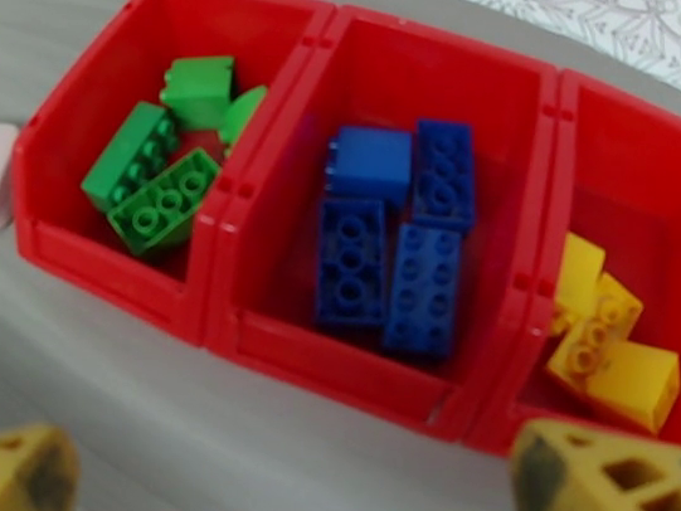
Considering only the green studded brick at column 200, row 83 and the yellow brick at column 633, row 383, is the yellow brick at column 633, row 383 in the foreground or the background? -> The foreground
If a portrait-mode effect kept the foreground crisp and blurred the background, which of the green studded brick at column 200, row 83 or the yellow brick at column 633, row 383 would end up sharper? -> The yellow brick
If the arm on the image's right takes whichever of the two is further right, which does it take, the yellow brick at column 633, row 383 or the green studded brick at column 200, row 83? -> The yellow brick
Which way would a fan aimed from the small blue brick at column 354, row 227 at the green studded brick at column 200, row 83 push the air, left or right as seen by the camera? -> Left
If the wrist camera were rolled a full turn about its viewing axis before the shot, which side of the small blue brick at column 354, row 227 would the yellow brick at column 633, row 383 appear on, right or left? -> Right
